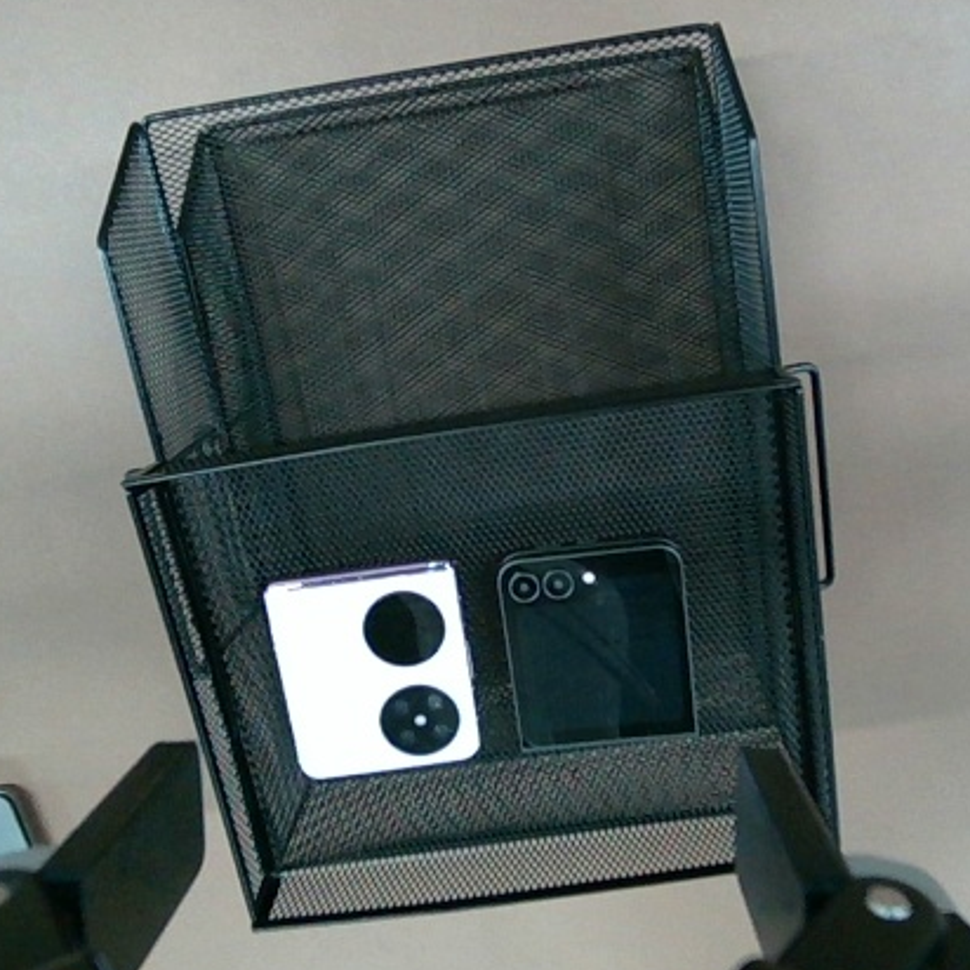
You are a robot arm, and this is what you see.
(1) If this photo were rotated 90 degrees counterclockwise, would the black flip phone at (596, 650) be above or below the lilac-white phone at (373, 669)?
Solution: above
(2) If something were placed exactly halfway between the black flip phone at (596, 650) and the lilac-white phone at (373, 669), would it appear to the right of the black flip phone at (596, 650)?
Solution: no
